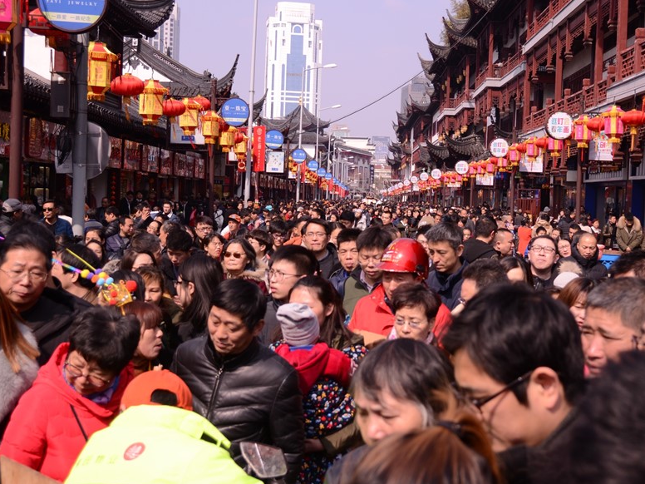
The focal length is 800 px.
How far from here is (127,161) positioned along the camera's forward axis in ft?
82.3

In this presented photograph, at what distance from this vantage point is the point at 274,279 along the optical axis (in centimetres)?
560

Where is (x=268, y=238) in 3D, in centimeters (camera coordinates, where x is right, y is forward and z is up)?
(-59, 885, 4)

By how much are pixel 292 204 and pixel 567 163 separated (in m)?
11.1

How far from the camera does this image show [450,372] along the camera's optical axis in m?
2.43

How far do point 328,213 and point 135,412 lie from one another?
22607 mm

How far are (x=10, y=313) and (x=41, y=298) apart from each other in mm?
897

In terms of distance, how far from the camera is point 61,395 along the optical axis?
3.14 meters

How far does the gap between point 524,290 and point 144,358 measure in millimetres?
2568

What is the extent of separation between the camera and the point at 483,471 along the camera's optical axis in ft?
5.03

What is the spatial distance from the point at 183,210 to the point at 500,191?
71.9 ft

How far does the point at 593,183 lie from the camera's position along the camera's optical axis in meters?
29.4

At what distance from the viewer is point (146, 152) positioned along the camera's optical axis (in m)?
27.5

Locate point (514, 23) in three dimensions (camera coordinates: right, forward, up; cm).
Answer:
(973, 3986, 1104)

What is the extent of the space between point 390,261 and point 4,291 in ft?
8.41

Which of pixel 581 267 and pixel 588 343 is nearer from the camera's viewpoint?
pixel 588 343

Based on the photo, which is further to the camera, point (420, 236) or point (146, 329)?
point (420, 236)

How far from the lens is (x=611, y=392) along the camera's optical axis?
1.46 meters

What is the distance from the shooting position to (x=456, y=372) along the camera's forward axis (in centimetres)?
221

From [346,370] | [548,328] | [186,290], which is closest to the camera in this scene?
[548,328]

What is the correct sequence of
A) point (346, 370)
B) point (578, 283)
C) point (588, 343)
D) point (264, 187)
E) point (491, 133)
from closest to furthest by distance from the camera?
point (588, 343), point (346, 370), point (578, 283), point (491, 133), point (264, 187)

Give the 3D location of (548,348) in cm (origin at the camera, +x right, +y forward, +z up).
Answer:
(59, 208, -28)

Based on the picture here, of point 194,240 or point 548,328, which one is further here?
point 194,240
